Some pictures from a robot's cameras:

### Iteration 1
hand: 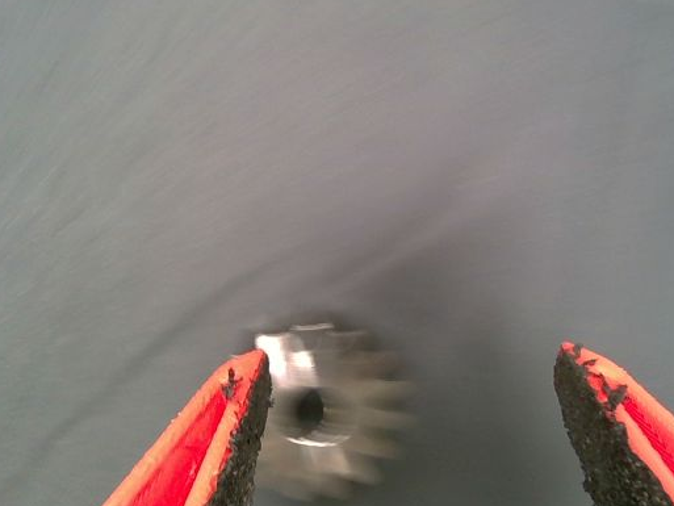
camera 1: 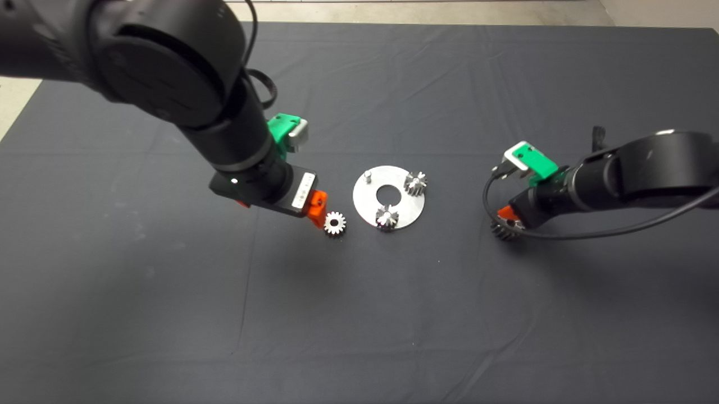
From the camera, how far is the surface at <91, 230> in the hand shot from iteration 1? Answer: 168 mm.
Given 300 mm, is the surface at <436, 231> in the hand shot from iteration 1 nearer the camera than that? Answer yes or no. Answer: Yes.

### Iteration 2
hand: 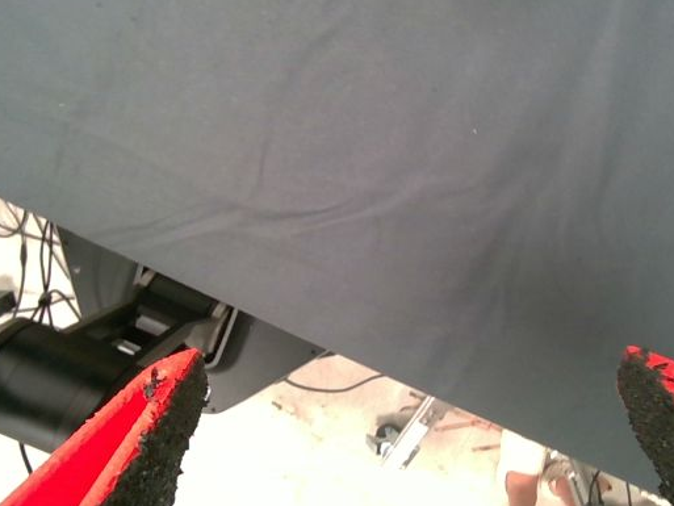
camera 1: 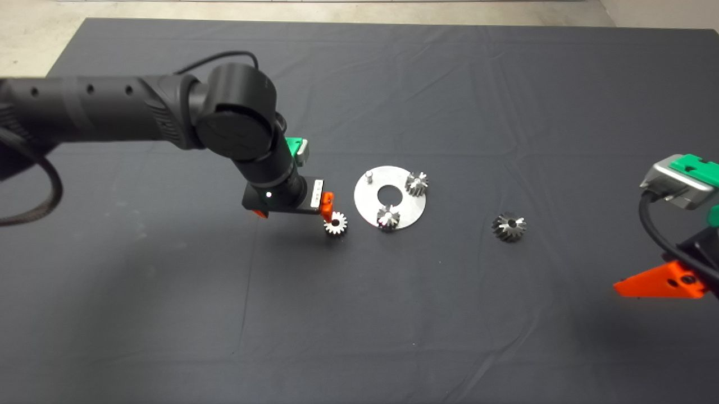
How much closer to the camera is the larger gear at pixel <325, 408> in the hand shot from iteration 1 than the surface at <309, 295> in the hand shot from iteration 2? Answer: 159 mm.
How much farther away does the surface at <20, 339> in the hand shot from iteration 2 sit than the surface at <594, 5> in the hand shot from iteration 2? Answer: 322 mm.
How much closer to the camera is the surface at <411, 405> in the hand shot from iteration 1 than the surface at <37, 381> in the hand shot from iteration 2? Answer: 371 mm.
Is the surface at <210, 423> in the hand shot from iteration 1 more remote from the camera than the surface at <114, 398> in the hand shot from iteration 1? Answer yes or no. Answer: No.
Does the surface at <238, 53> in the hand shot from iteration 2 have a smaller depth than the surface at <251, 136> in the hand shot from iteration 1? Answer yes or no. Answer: No.
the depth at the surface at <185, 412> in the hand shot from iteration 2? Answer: 91 mm.
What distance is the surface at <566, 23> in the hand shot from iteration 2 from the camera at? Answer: 249 mm.
